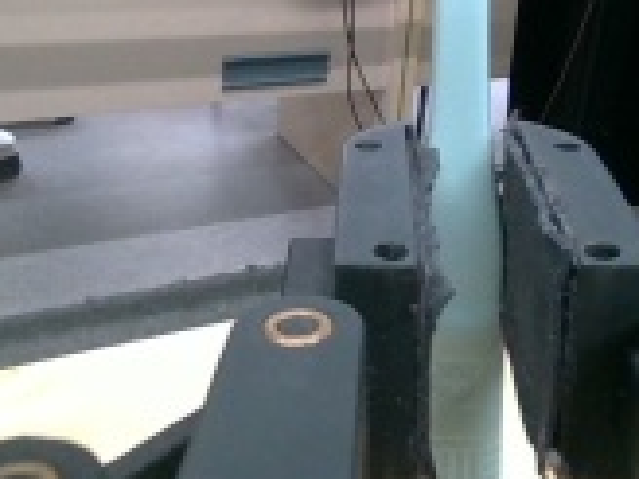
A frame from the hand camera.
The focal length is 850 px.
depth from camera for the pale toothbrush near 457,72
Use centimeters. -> The range from the camera to the pale toothbrush near 457,72 is 10.1 centimeters.
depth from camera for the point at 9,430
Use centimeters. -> The range from the camera to the point at 9,430 is 38.9 centimeters.
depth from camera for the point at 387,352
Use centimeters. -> The range from the camera to the point at 387,352 is 8.1 centimeters.
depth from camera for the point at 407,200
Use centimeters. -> The range from the camera to the point at 407,200 is 8.8 centimeters.
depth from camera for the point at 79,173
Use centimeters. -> The range from the camera to the point at 79,173 is 208.0 centimeters.
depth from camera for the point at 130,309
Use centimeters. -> The range from the camera to the point at 130,309 is 160.9 centimeters.
